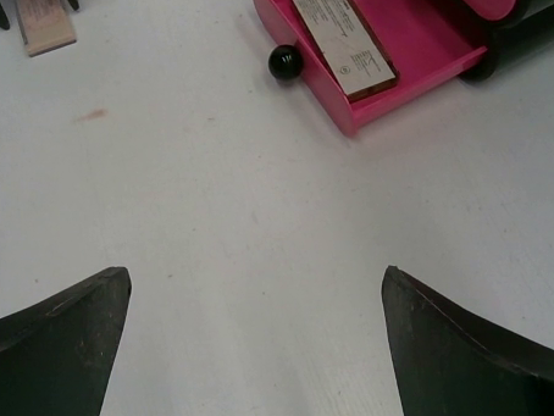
Check whether the end effector's approach axis comes within 50mm of the compact. Reply YES or NO. NO
How far from the tips of my gripper is the open drawer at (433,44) (millimeters)? Tell me briefly. Around 360mm to the open drawer.
How far away from the viewer does the compact sit (millimeters)? Tell me briefly. Approximately 420mm.
